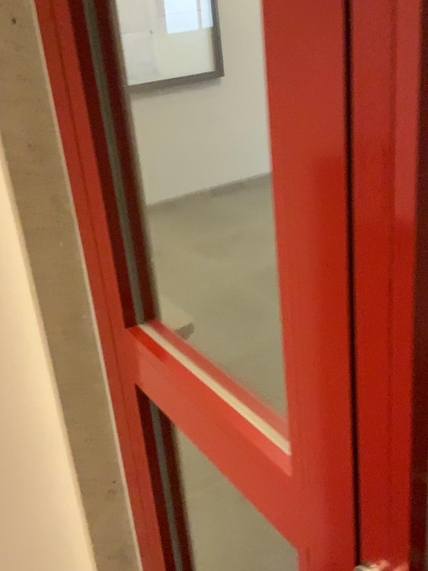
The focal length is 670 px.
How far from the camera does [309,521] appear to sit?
66cm

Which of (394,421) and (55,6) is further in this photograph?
(55,6)

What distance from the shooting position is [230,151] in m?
1.32

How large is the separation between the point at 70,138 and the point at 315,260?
1.75 feet

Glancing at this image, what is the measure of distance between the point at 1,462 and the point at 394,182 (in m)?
1.08

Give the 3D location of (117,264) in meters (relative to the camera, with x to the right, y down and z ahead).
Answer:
(-0.14, -0.03, 0.97)

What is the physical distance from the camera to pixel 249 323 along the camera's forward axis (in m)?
1.47

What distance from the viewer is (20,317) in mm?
1215

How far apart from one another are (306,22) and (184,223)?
91cm

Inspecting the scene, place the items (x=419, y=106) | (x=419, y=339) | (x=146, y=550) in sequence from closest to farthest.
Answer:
1. (x=419, y=106)
2. (x=419, y=339)
3. (x=146, y=550)

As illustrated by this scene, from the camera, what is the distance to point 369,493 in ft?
1.72

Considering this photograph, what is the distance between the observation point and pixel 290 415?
62cm

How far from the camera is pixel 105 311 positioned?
3.43 feet

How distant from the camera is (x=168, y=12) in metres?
1.17

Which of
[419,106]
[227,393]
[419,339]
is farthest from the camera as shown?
[227,393]

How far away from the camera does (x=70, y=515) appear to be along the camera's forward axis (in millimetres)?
1408

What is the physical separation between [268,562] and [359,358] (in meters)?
1.44

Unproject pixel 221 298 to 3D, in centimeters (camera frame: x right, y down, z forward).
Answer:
(2, 3, 144)

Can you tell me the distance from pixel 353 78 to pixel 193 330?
1.07 meters

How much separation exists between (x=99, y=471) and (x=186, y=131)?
65cm

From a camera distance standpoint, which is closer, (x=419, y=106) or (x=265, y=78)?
(x=419, y=106)

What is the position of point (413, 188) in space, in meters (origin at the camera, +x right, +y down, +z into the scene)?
(0.13, -0.06, 0.43)
